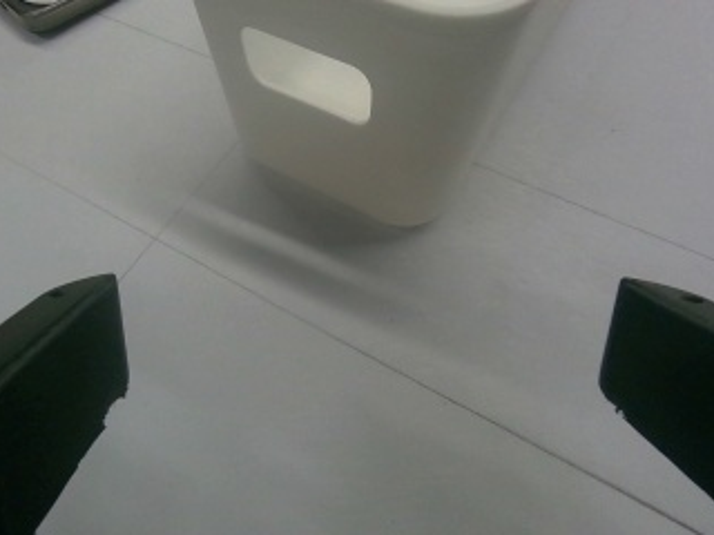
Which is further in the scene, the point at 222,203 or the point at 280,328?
the point at 222,203

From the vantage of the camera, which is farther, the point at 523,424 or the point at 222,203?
the point at 222,203

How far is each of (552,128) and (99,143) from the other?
196 mm

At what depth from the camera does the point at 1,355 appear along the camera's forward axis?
5.8 centimetres

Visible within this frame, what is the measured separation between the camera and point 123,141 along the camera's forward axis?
0.667 feet

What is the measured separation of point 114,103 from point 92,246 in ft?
0.248

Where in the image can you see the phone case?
(50, 10)

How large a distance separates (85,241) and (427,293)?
0.432 feet

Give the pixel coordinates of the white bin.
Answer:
(358, 110)

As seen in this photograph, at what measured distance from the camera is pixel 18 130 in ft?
0.670

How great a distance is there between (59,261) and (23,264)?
14mm

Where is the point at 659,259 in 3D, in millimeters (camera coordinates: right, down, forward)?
(111, -3, 187)

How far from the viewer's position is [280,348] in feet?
0.540

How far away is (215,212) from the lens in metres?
0.188

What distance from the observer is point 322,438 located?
0.500 ft

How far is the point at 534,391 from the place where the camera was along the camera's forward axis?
16.3 cm

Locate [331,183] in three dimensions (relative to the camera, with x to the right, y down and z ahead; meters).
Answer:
(-0.010, -0.030, 0.175)

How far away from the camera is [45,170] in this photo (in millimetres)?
195

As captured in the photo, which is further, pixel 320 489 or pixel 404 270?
pixel 404 270
